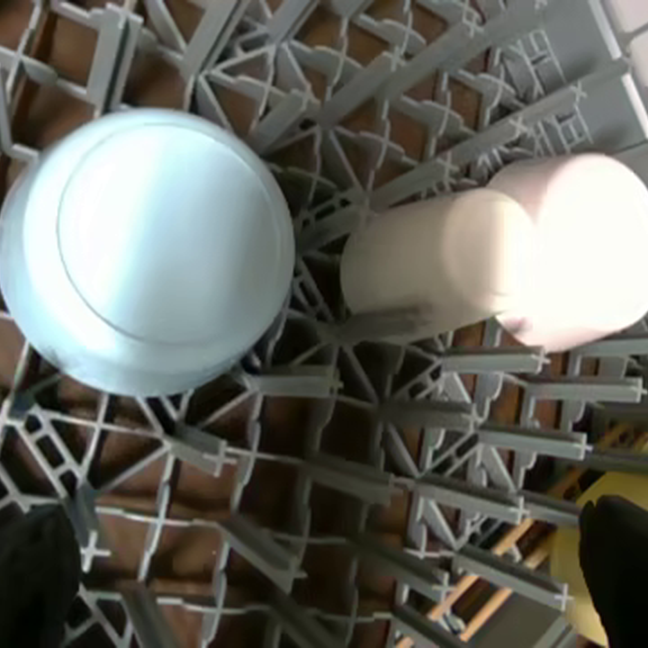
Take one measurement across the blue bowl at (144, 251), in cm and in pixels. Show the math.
Real size ≈ 10.0 cm
Edge pixels: (45, 151), (246, 352)
Apparent size = sqrt((246 - 45)^2 + (352 - 151)^2) = 284 px
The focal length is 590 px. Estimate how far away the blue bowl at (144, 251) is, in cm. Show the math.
Depth = focal length * real size / apparent size = 590 * 10.0 / 284 = 20.8 cm
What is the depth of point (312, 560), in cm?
32.2
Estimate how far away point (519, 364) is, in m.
0.310
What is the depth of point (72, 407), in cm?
27.5
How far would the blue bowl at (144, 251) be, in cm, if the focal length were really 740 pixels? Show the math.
Depth = focal length * real size / apparent size = 740 * 10.0 / 284 = 26.1 cm
